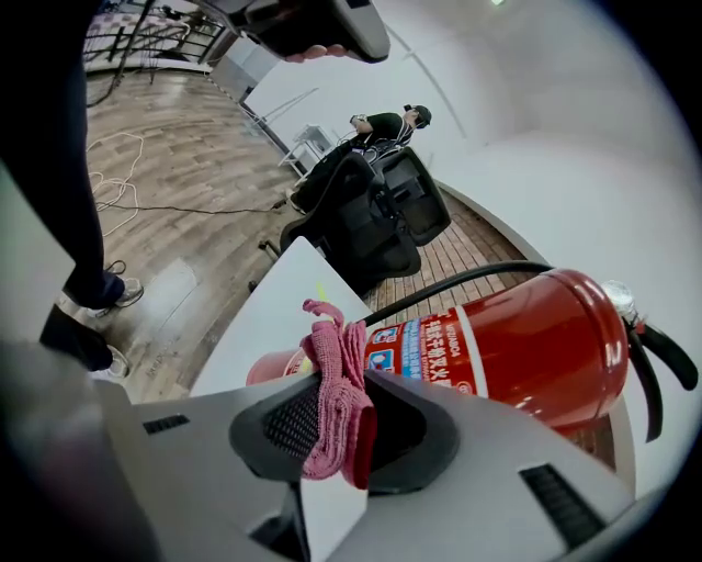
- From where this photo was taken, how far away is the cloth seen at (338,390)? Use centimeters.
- The distance between the lens and the cloth seen at (338,390) is 8.6 cm.
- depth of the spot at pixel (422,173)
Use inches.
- From where the picture was taken, the spot at pixel (422,173) is about 15.4 in away.
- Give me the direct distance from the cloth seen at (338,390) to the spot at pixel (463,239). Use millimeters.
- The cloth seen at (338,390) and the spot at pixel (463,239) sit about 1142 mm from each other.
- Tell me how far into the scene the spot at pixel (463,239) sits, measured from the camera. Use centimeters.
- The distance between the lens and the spot at pixel (463,239) is 88.4 cm.
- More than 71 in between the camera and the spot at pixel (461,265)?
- No
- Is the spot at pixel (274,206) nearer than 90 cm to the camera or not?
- No
